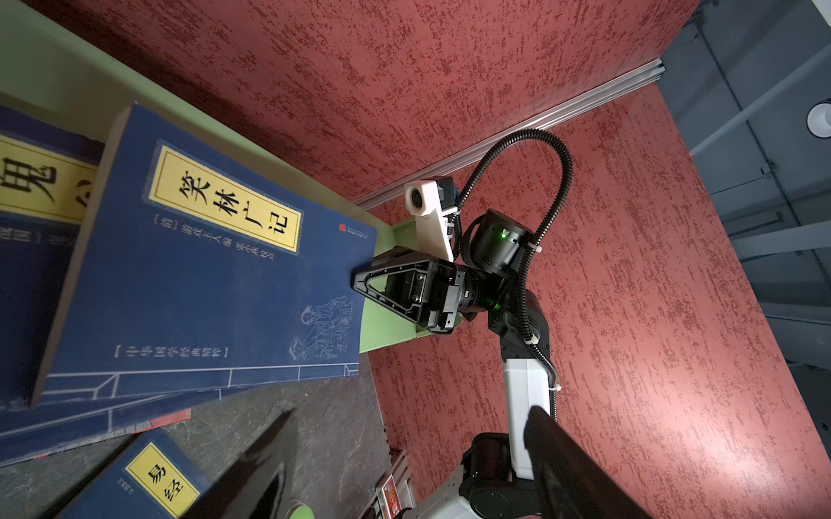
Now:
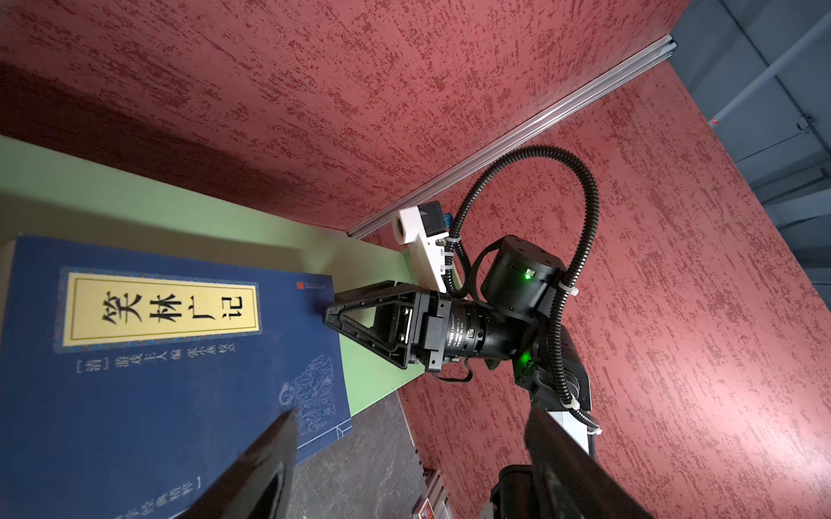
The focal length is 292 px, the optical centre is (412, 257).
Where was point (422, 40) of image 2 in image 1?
[435, 18]
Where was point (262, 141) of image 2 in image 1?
[265, 96]
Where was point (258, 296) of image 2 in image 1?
moved
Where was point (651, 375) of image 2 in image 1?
[611, 372]
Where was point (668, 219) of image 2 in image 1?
[641, 229]
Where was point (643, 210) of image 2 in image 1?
[620, 219]
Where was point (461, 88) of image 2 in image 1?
[465, 76]
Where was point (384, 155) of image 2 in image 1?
[383, 132]
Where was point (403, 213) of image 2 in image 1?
moved
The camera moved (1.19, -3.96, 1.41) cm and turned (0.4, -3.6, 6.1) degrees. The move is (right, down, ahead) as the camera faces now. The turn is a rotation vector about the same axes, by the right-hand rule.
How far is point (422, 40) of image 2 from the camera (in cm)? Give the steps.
Match in image 1: (435, 18)
Lens distortion: small, but non-square pixels can throw off triangulation
Depth ≈ 41.3 cm
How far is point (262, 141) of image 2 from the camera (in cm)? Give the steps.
Match in image 1: (265, 96)
Lens distortion: small, but non-square pixels can throw off triangulation
Depth ≈ 47.4 cm
